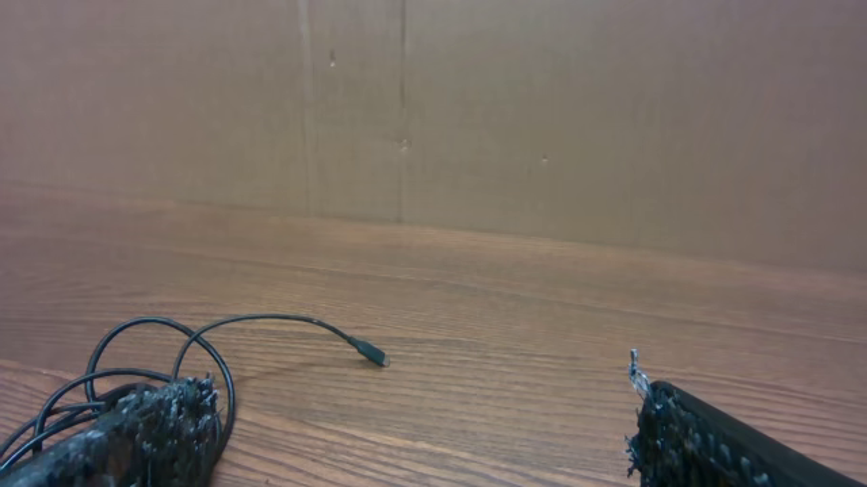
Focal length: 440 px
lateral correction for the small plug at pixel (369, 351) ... left
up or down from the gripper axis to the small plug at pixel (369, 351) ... down
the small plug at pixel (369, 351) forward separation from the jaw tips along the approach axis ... 9.3 inches
